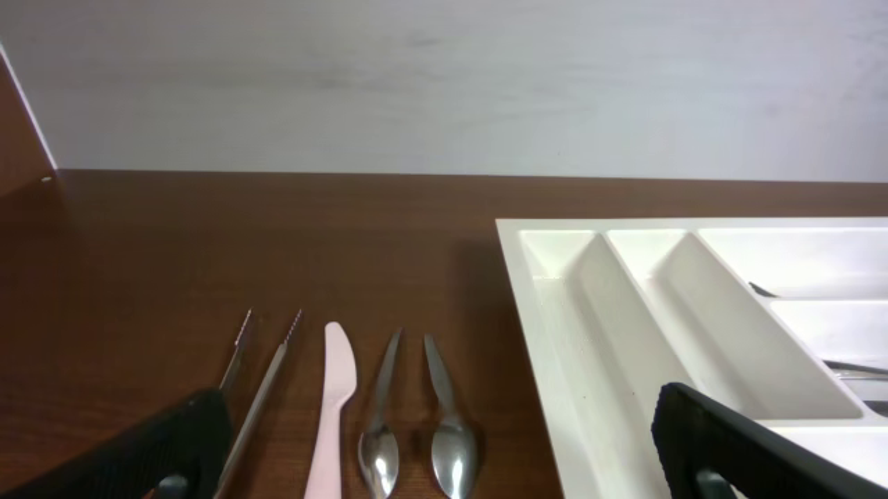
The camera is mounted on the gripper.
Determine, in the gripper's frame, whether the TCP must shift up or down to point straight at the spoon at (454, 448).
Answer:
down
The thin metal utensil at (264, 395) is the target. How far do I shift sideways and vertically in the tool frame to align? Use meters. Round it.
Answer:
left by 0.12 m, down by 0.15 m
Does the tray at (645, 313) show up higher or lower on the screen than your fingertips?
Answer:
higher
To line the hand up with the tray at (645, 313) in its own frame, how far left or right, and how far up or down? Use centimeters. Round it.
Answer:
right by 14 cm, down by 11 cm
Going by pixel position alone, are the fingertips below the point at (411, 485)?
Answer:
no
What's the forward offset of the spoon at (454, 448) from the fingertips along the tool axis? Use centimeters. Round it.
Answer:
11 cm
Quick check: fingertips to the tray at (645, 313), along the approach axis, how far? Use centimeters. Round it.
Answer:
19 cm
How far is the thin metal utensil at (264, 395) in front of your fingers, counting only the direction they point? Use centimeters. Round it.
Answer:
16 cm
